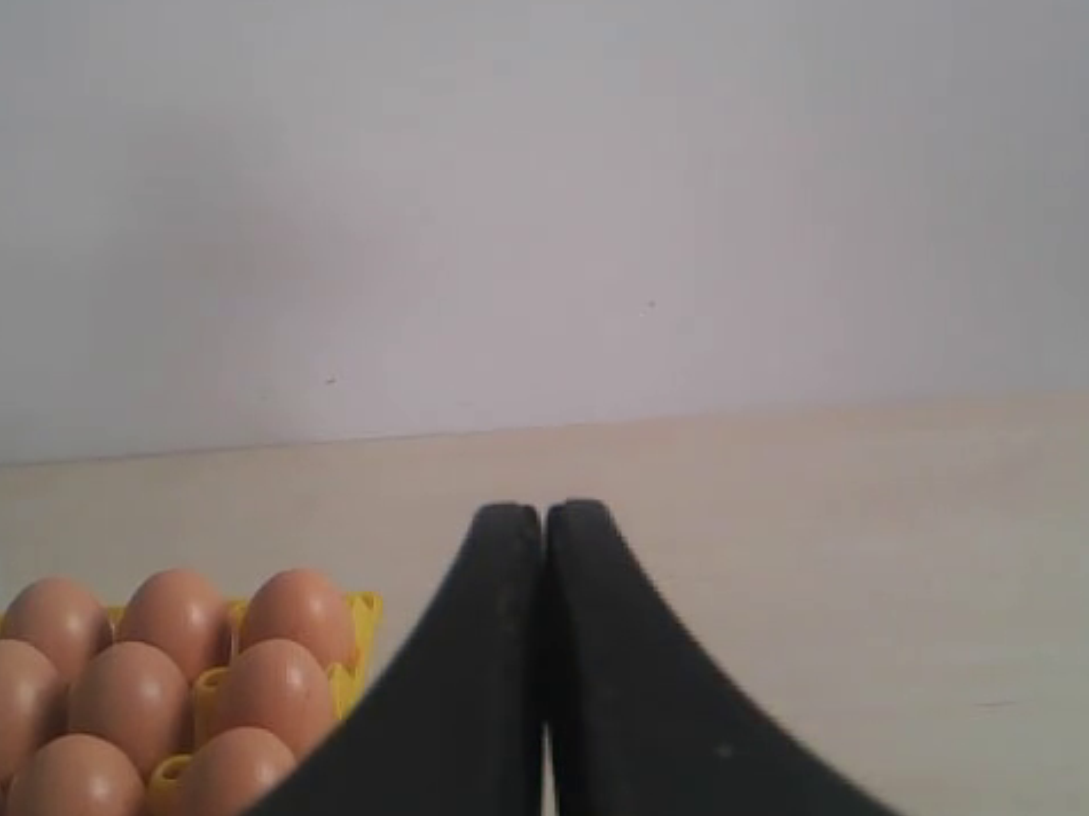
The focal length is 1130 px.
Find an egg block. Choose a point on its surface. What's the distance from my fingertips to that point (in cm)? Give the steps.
Where the fingertips would meet: at (540, 589), depth: about 12.0 cm
Egg block: at (129, 695), depth: about 38.7 cm
Ahead = object depth - fingertip depth = 38.7 - 12.0 = 26.7 cm
Right of the fingertips: about -13.6 cm
Down from the fingertips: about 11.0 cm
Total distance = sqrt(ahead^2 + right^2 + down^2) = sqrt(26.7^2 + (-13.6)^2 + 11.0^2) = 31.9 cm
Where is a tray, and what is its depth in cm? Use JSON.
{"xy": [358, 622], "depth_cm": 46.2}
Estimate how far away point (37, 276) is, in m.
0.69
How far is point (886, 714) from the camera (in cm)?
46.4
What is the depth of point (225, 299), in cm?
70.1
